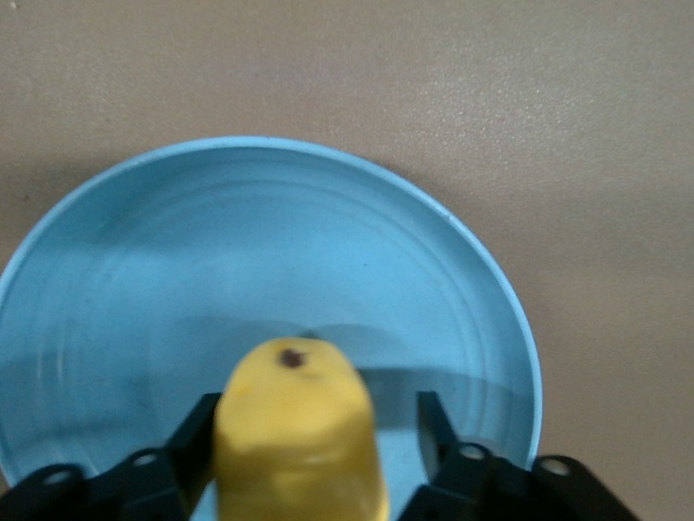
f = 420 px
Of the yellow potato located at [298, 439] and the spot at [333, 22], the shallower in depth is the yellow potato located at [298, 439].
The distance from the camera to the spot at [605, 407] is 0.165 m.
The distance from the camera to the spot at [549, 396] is 0.165 m.
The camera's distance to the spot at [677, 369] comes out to 0.161 m.
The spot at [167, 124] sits 0.145 m from the camera.
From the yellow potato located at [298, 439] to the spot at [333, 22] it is 0.129 m.
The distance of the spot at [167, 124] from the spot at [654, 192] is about 0.172 m.
